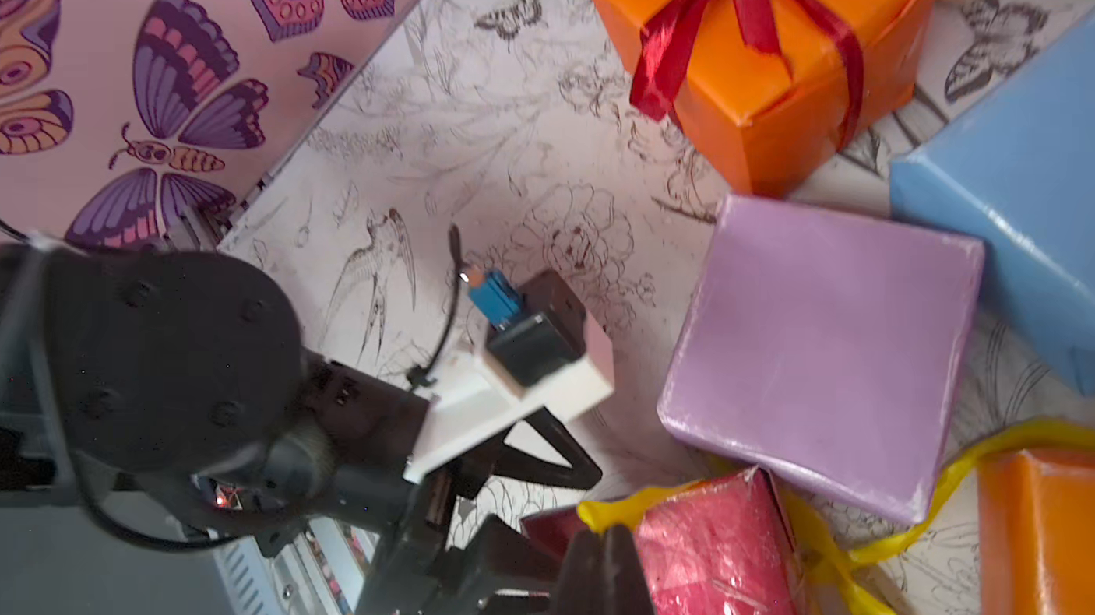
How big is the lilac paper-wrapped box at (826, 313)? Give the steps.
Actual span ≈ 13.2 cm
Endpoints: (788, 480), (849, 213)
Span in pixels = sqrt((849 - 788)^2 + (480 - 213)^2) = 274 px
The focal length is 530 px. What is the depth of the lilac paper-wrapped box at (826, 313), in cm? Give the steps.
Depth = focal length * actual span / span in pixels = 530 * 13.2 / 274 = 25.5 cm
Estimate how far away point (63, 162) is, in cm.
53.4
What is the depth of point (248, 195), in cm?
64.1
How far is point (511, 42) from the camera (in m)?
0.531
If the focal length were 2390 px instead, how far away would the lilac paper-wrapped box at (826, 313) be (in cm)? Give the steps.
Depth = focal length * actual span / span in pixels = 2390 * 13.2 / 274 = 115.1 cm
